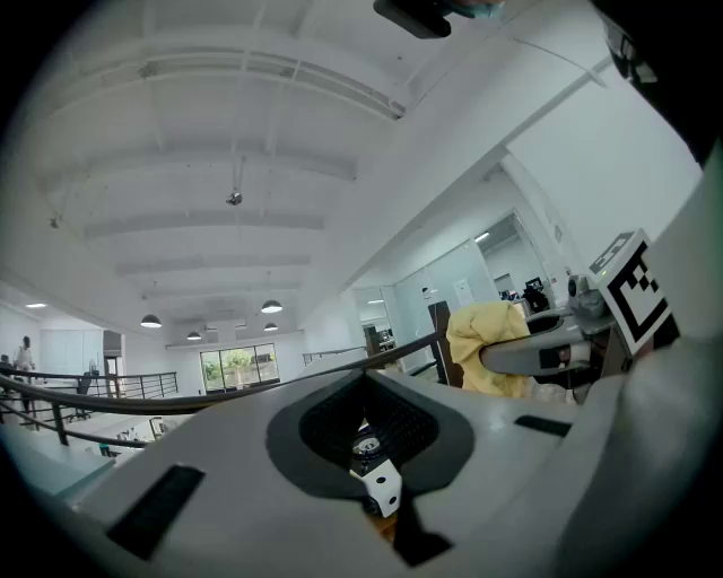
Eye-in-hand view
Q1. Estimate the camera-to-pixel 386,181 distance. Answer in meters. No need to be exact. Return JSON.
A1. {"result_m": 1.9}

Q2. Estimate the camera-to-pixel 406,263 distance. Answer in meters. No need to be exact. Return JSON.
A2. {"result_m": 4.2}

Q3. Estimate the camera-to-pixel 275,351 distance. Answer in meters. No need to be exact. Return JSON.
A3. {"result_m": 5.5}

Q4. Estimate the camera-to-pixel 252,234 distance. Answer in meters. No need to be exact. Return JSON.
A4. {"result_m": 3.0}

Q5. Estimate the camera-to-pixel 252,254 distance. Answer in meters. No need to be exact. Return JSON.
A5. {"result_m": 3.5}

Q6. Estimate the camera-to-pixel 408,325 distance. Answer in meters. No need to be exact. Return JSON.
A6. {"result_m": 4.3}

